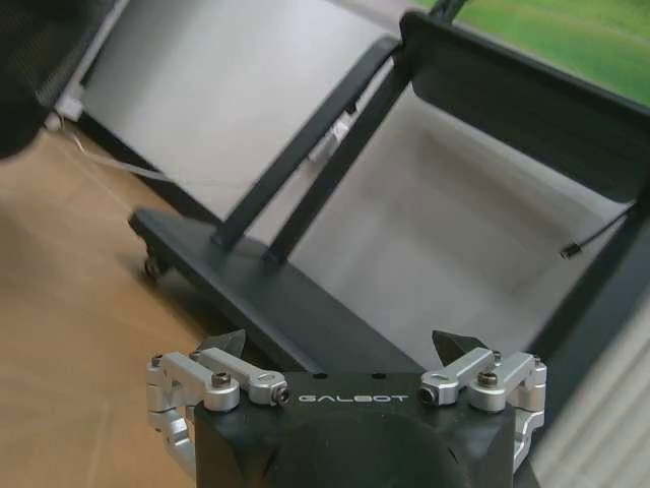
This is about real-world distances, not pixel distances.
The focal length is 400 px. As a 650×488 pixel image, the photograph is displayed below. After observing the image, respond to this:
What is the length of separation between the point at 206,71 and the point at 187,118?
0.472ft

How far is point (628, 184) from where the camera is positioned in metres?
0.661

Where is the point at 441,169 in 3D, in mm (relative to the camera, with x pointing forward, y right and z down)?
(896, 273, -176)

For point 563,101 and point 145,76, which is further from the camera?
point 145,76

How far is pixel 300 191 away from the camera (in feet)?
3.260

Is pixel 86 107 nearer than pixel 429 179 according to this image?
No

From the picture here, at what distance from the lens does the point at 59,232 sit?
563mm

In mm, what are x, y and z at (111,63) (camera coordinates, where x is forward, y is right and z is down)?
(1234, -655, -576)

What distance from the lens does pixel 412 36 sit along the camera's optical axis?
0.677 metres

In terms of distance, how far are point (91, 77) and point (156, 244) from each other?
1.006 meters

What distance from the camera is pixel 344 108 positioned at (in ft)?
2.292

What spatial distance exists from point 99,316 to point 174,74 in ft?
3.083

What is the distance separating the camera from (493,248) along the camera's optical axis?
0.844m

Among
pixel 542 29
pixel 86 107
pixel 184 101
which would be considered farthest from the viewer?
pixel 86 107

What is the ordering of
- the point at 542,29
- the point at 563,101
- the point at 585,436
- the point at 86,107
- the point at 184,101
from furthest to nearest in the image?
1. the point at 86,107
2. the point at 184,101
3. the point at 542,29
4. the point at 585,436
5. the point at 563,101

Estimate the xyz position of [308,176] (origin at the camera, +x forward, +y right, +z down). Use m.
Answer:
(0.990, -0.030, -0.176)

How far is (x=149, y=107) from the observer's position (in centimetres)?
117.4

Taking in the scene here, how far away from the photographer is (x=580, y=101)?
55.3 cm

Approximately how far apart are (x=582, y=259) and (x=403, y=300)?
0.365m

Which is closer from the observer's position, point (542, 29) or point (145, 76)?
point (542, 29)

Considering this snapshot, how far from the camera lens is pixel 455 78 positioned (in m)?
0.712

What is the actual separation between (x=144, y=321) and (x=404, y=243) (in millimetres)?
589

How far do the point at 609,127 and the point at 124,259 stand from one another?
74.7cm
